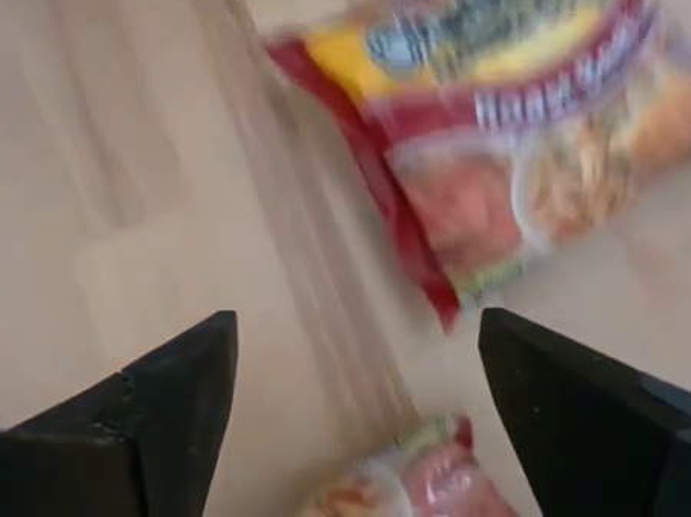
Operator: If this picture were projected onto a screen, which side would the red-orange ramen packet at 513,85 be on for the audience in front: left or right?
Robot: right
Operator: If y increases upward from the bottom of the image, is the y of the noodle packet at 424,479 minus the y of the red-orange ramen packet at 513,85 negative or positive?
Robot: negative
